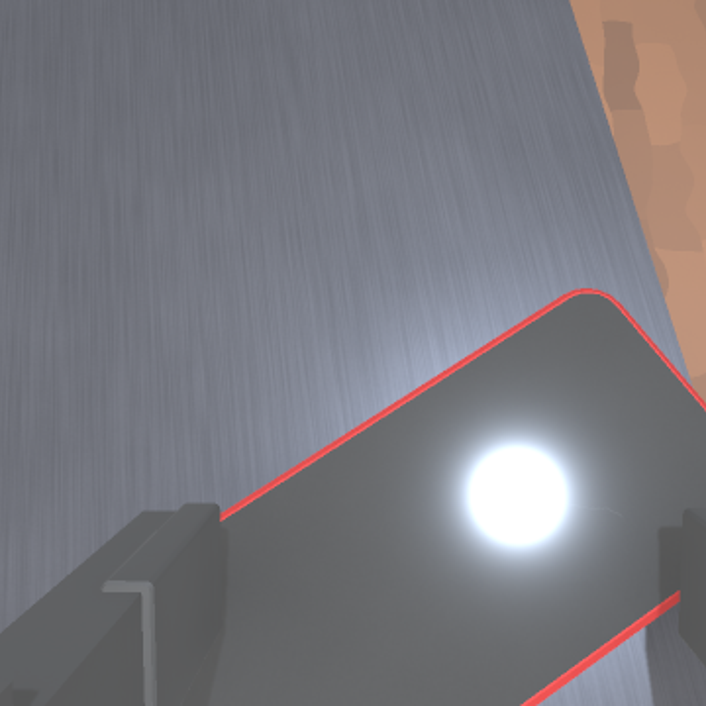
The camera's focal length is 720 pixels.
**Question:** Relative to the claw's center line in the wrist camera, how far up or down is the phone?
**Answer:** up by 0.2 in

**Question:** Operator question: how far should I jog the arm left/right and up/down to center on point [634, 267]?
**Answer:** right by 2.0 in, up by 2.4 in

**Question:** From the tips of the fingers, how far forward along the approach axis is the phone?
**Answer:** 0.5 in

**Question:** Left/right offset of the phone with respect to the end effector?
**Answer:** right by 0.3 in

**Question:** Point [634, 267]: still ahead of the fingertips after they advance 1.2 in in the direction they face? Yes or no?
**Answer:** yes

